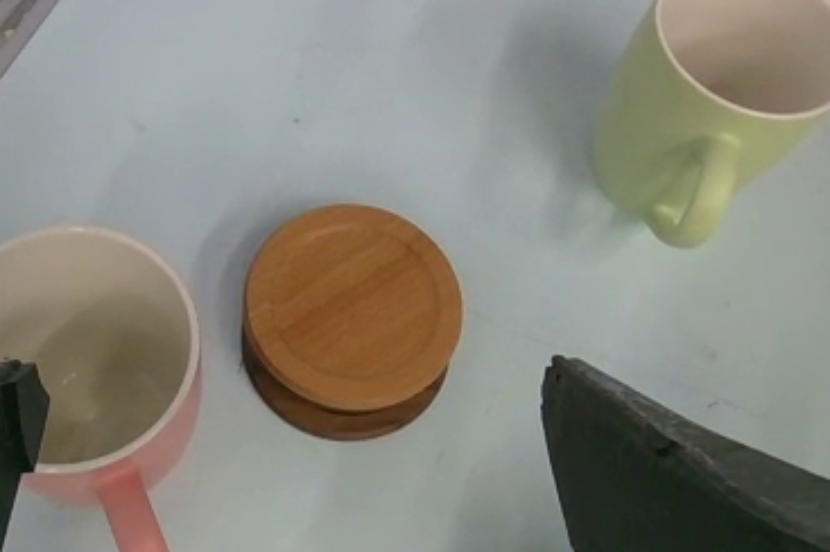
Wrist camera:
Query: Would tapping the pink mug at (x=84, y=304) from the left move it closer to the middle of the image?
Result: yes
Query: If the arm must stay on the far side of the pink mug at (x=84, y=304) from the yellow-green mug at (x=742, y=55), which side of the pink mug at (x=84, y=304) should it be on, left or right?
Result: left
